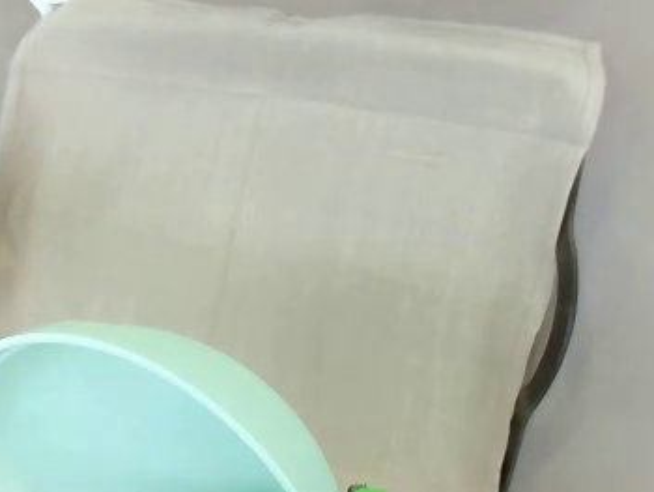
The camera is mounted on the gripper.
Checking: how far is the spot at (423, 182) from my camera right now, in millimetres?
410 millimetres.

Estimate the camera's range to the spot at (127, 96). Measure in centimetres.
46.0 centimetres.

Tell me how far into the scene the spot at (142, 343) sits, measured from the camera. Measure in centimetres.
12.4 centimetres.

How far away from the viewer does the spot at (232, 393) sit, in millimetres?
122 millimetres.

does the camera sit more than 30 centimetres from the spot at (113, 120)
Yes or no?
Yes.

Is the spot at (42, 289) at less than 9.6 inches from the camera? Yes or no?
No.

